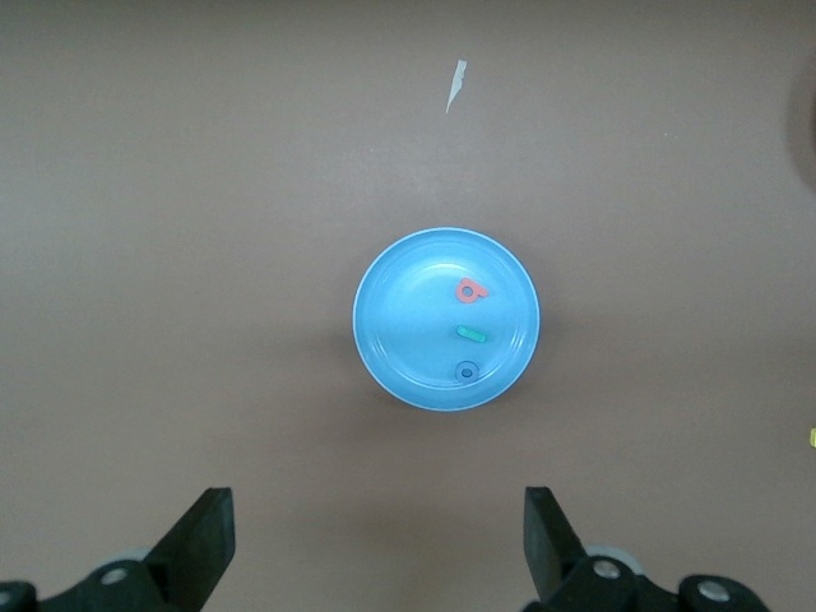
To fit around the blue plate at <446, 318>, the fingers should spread 0.197 m.
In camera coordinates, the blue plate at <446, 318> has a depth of 0.544 m.
